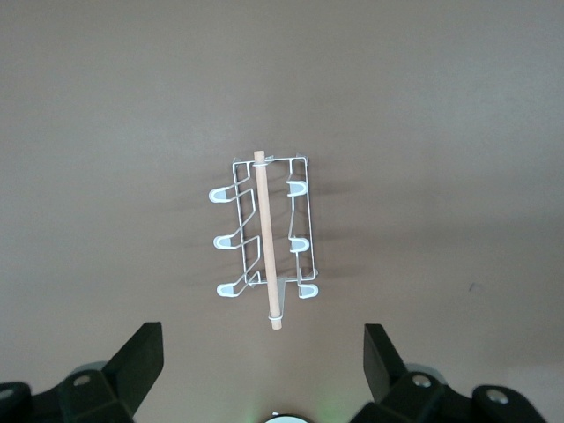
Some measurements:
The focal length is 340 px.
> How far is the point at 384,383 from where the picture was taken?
~12.0 centimeters
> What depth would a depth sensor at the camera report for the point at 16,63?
~59.9 centimeters
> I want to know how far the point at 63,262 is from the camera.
~66.1 centimeters
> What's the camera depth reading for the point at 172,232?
~64.4 centimeters
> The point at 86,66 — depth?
~59.6 centimeters
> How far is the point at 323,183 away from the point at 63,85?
~49.6 centimeters
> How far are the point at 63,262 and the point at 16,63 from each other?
~36.7 centimeters
